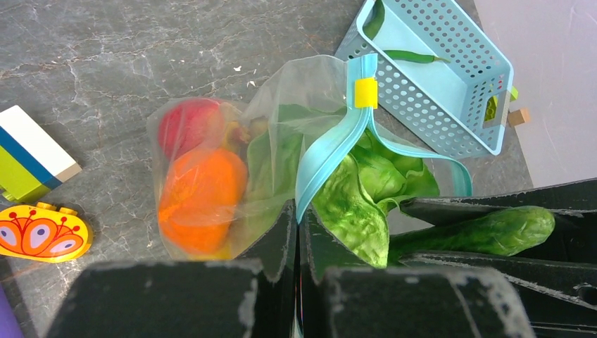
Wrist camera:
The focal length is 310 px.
measured depth of the red fruit located at (x=186, y=123) = 13 in
measured depth of the point at (x=385, y=125) = 19 in
measured depth of the teal zipper located at (x=331, y=148) = 5 in
measured depth of the point at (x=268, y=74) = 16 in
measured depth of the point at (x=254, y=15) = 16 in
